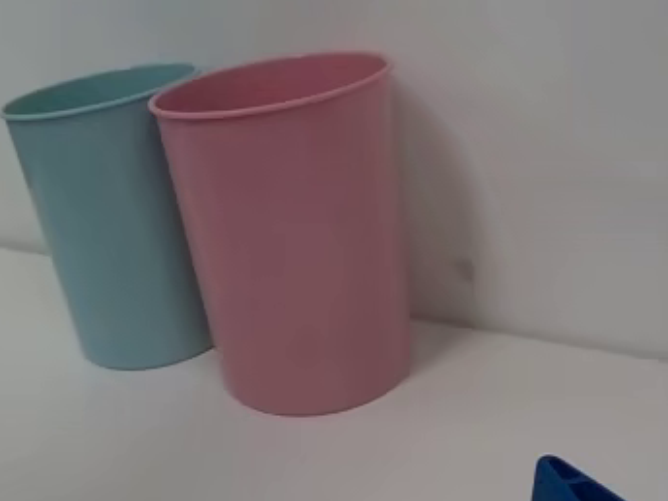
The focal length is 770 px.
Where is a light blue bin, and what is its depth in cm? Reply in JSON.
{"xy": [98, 173], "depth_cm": 56.3}
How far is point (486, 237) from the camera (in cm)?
57.9
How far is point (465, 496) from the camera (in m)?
0.44
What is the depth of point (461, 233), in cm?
59.1
